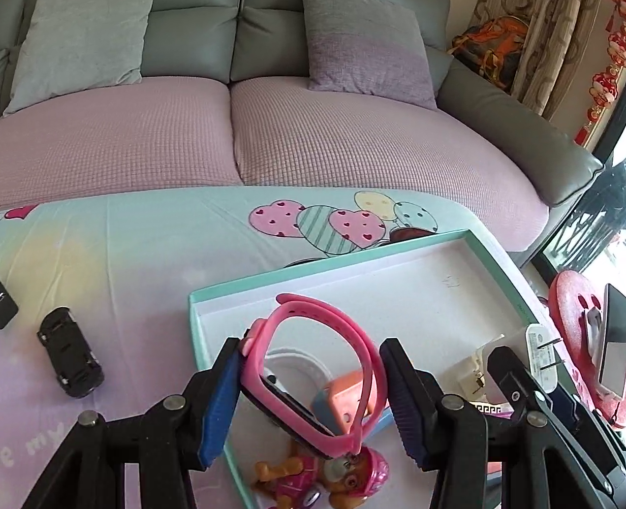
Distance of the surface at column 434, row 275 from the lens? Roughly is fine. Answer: About 29 cm.
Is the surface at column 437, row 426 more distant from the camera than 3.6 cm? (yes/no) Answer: Yes.
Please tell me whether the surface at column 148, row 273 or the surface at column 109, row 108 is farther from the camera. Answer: The surface at column 109, row 108.
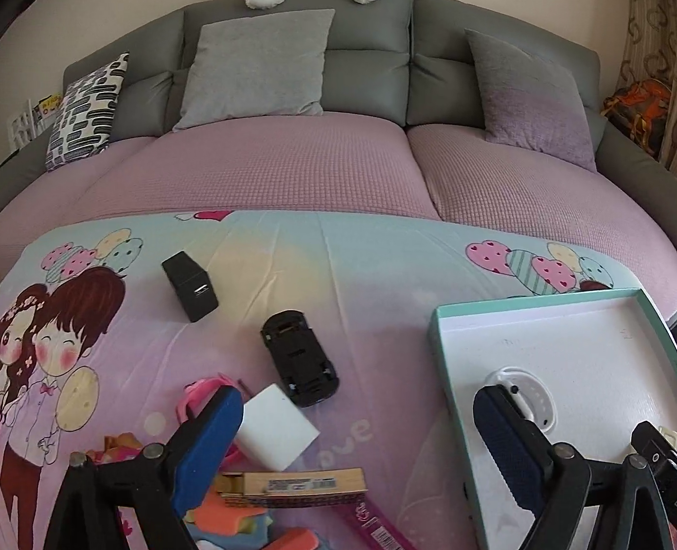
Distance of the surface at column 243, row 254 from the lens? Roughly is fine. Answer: About 29 cm.
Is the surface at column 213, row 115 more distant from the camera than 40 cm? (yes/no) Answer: Yes.
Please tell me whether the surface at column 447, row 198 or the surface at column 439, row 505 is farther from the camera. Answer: The surface at column 447, row 198.
